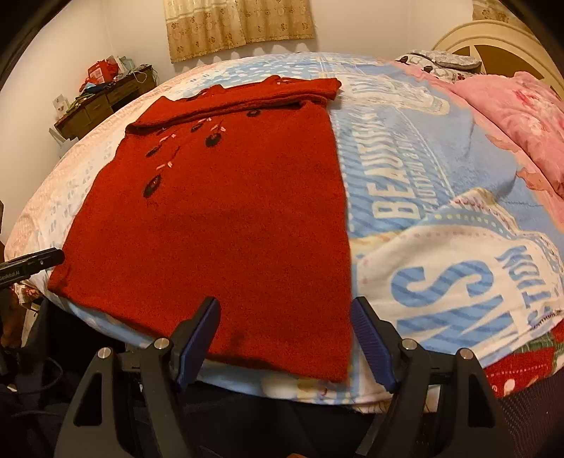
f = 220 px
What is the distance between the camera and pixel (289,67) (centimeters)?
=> 53.5 cm
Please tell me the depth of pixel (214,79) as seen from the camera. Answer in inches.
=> 21.3 in
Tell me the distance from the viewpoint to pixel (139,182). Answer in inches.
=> 8.2 in
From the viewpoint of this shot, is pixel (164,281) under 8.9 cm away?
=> No
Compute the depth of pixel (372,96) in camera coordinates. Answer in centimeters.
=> 32.2 cm
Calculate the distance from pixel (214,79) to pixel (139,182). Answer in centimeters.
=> 58.0 cm
